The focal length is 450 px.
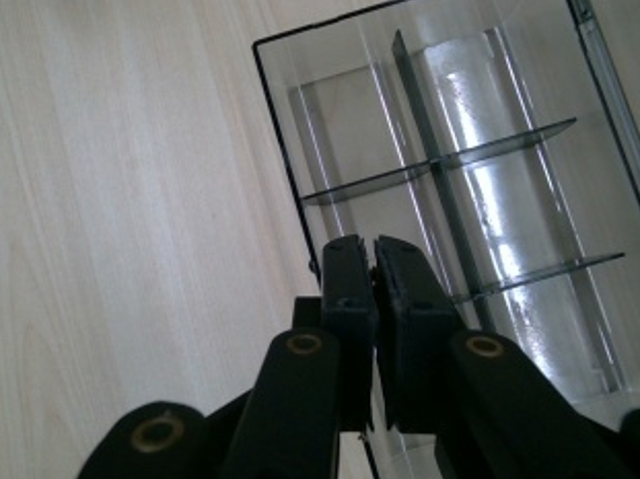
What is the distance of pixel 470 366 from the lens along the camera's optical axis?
0.210ft

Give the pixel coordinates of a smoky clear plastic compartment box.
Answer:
[461,177]

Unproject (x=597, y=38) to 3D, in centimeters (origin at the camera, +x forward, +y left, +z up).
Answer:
(16.6, -10.4, 7.6)

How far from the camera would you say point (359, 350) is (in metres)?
0.076

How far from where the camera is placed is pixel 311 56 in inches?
8.41

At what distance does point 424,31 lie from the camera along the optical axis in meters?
0.211

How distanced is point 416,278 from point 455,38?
17.4cm

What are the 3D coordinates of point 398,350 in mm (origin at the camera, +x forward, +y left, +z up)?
(75, -13, -19)

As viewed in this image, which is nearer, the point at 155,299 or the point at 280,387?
the point at 280,387

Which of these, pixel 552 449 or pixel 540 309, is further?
pixel 540 309

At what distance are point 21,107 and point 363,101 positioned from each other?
174mm

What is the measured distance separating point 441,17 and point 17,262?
233 millimetres

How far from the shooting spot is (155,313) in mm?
214

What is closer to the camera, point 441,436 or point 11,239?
point 441,436

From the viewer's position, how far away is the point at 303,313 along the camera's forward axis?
87 millimetres

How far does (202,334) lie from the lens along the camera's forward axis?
21.2 centimetres

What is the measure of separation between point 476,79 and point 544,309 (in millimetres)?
112

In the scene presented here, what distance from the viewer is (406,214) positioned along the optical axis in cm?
21.0
